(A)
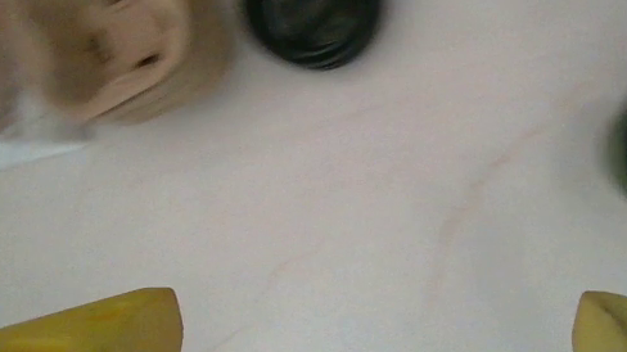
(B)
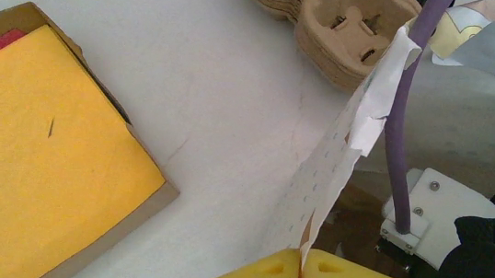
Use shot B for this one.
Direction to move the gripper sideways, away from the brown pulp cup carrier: left.
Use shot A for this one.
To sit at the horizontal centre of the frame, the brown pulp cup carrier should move right.
